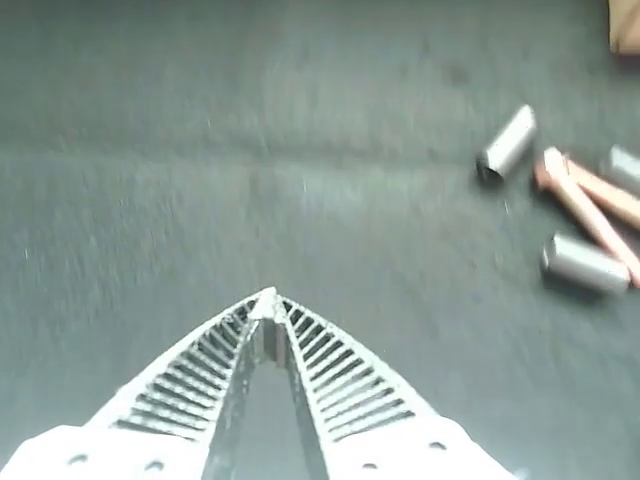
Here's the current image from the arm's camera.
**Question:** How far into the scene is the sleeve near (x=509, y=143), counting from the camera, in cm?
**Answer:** It's 24.0 cm away.

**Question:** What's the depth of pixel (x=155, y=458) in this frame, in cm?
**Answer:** Around 7.1 cm.

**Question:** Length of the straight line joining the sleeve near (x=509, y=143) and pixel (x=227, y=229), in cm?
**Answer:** The distance is about 15.7 cm.

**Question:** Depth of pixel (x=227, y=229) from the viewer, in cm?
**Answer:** Somewhere near 25.1 cm.

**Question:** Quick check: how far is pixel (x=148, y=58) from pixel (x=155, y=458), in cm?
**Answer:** It comes to 26.2 cm.

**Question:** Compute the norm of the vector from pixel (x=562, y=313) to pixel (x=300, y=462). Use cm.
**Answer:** 14.8 cm

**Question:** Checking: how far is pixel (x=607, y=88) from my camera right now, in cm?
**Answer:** Pixel (x=607, y=88) sits about 24.4 cm away.

